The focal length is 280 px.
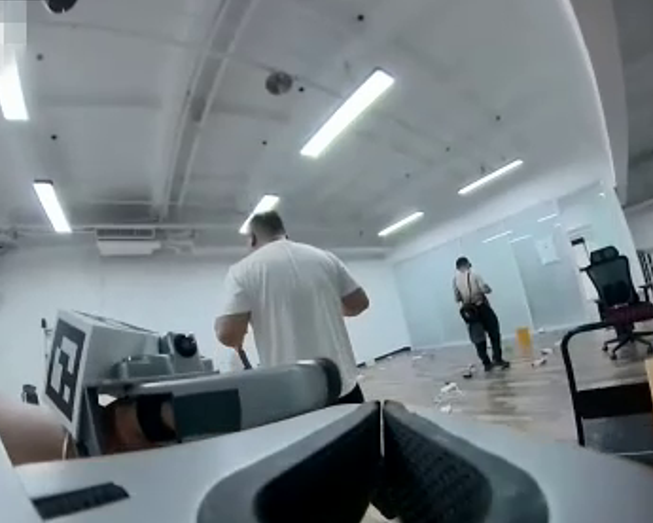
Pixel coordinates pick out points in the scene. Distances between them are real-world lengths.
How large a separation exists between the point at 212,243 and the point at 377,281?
3.819m

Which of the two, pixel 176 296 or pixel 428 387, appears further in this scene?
pixel 176 296

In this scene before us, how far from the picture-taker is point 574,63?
92.08 inches

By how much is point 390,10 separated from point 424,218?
15.376 feet

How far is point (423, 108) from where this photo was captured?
3495 mm

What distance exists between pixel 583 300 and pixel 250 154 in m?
5.949

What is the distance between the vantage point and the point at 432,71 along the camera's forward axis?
9.287ft

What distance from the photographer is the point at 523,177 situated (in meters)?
4.505

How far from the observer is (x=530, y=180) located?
4393 millimetres

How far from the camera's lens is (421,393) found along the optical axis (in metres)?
3.237

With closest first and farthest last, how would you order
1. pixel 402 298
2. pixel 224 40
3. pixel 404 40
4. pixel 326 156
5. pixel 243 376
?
1. pixel 243 376
2. pixel 224 40
3. pixel 404 40
4. pixel 326 156
5. pixel 402 298

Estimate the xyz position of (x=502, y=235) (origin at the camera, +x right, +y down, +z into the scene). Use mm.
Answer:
(3411, -515, 4888)

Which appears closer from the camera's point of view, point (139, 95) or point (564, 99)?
point (139, 95)

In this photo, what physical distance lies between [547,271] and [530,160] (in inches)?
85.54

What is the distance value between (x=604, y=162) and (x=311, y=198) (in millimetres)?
5509

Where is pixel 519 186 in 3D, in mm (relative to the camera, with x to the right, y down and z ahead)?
(3640, -1472, 4581)

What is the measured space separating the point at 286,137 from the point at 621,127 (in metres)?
3.882

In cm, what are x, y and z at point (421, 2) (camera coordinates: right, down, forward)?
(75.3, -238.3, 199.0)

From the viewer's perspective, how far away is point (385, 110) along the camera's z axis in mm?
3487

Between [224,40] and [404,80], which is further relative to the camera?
[404,80]

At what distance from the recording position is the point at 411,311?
21.227 ft

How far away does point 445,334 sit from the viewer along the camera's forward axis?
18.981 ft

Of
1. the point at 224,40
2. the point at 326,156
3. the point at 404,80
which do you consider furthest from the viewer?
the point at 326,156
